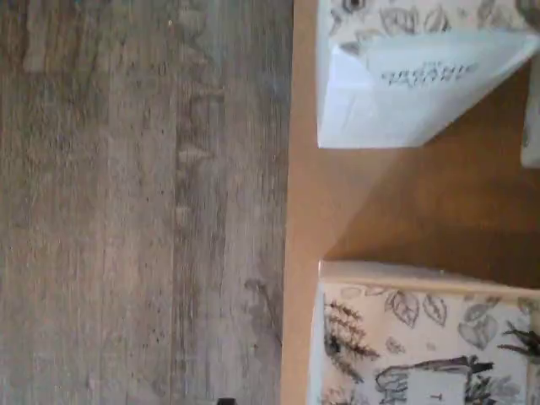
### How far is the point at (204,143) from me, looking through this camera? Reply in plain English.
Roughly 40.5 centimetres.

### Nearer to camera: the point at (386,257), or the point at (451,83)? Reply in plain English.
The point at (451,83).

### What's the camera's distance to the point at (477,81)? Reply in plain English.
I'd say 17.2 centimetres.

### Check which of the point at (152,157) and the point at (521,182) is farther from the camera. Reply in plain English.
Looks like the point at (152,157).

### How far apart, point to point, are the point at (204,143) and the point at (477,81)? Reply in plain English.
My estimate is 26.5 centimetres.

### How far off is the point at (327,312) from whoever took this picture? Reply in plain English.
About 14.2 centimetres from the camera.

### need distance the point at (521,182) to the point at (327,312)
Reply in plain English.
About 22.9 centimetres, straight-line.

